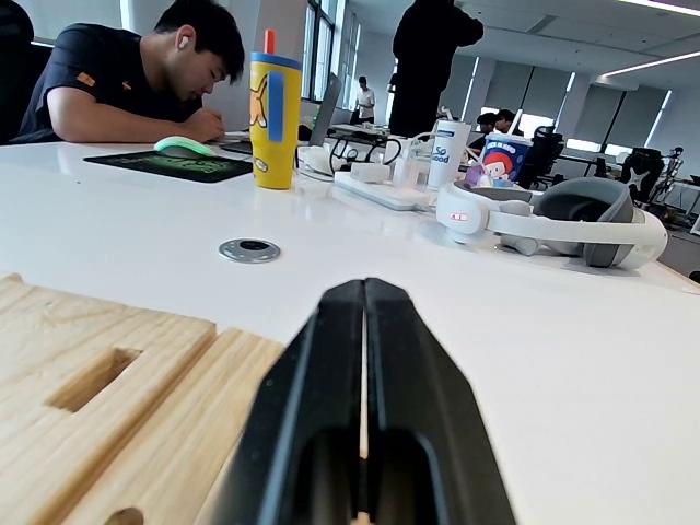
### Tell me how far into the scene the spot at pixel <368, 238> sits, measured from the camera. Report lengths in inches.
16.8

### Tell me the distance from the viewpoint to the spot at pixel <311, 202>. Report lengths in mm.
552

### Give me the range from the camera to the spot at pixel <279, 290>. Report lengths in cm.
26.8

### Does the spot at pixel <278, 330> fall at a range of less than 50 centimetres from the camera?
Yep.

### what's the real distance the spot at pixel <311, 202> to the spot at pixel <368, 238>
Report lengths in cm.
17.2

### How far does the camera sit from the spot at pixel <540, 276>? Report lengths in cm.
39.0

